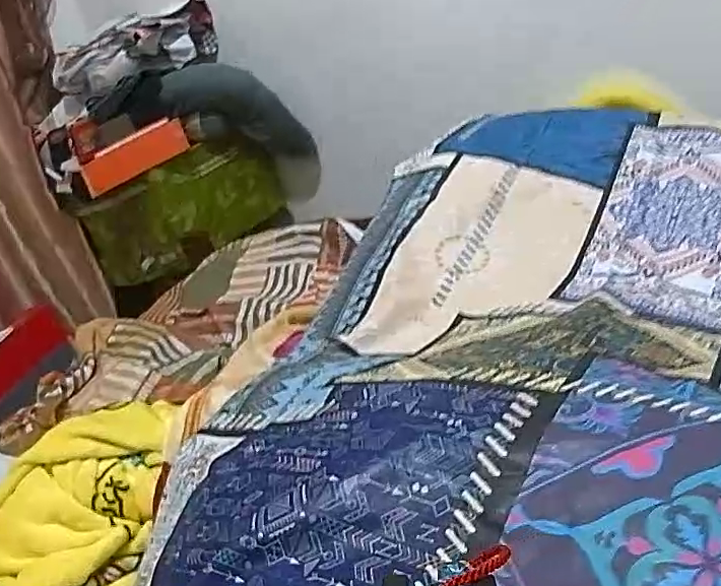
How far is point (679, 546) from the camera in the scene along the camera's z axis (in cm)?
21.3

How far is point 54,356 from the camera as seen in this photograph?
3.835 ft

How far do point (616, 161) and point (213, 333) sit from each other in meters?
0.683

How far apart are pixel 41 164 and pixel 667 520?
1951mm

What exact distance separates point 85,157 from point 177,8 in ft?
1.606

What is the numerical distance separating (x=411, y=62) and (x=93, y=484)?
1319mm

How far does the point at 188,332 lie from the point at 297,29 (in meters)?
1.007

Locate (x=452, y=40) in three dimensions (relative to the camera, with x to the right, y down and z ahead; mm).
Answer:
(205, -630, 1446)

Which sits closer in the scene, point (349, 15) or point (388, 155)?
point (349, 15)

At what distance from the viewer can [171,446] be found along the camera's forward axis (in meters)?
0.521

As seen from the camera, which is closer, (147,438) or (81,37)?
(147,438)

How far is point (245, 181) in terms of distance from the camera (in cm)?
178.2

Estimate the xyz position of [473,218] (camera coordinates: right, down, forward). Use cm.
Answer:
(11.4, -7.9, 64.1)

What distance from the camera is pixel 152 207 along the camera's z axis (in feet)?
5.186

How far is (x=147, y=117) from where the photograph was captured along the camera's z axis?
155.1 cm

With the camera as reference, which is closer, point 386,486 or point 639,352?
point 386,486

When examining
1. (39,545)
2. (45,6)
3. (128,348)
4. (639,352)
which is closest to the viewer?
(639,352)

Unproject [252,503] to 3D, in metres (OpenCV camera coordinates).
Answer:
(-0.061, 0.113, 0.327)

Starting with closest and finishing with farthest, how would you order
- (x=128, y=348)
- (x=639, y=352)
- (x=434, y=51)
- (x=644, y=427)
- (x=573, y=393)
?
(x=644, y=427) < (x=573, y=393) < (x=639, y=352) < (x=128, y=348) < (x=434, y=51)

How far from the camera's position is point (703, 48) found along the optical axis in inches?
44.91

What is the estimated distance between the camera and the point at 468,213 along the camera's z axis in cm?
64.6

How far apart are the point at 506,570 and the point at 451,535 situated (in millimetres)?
32

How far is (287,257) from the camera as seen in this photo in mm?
1130
